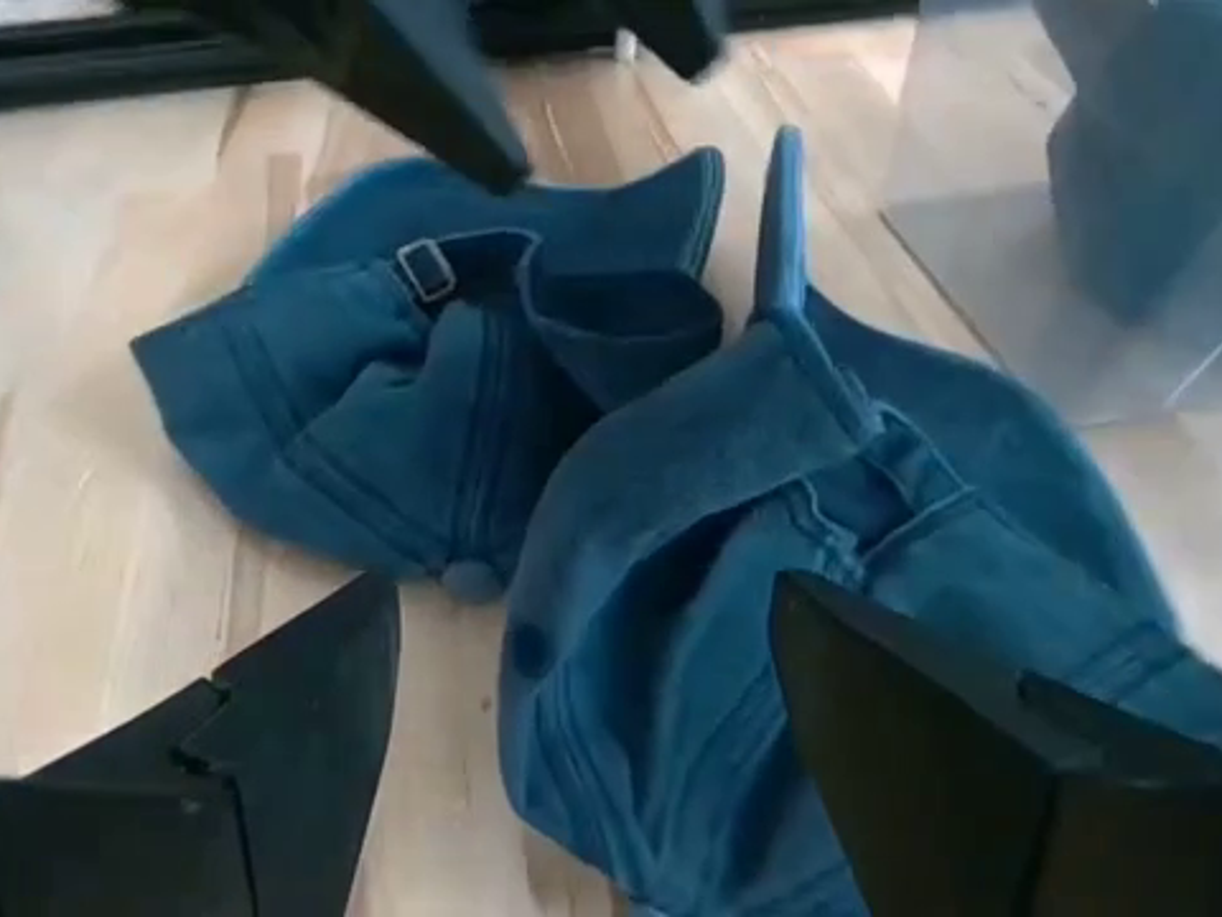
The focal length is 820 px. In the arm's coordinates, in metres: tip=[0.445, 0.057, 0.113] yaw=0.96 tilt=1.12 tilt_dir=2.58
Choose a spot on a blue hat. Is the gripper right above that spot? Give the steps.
Blue hat: pixel (843, 457)
Going straight down, the gripper lands at: (611, 828)
Offset right in the picture ≈ 0.041 m
Offset up in the picture ≈ 0.031 m
Picture right, in the arm's axes = (cos(yaw), sin(yaw)) = (cos(0.96), sin(0.96)) = (0.574, 0.819)
Picture up, in the arm's axes = (-sin(yaw), cos(yaw)) = (-0.819, 0.574)
Move = offset right × picture right + offset up × picture up = 0.041 × (0.574, 0.819) + 0.031 × (-0.819, 0.574) = (-0.002, 0.051) m
Goal = tip + move = (0.445, 0.057) + (-0.002, 0.051) = (0.443, 0.108) m
Length of the move = √((-0.002)² + 0.051²) = 0.051 m
Lined up (within 0.02 m)? 0.051 ≥ 0.02, so no
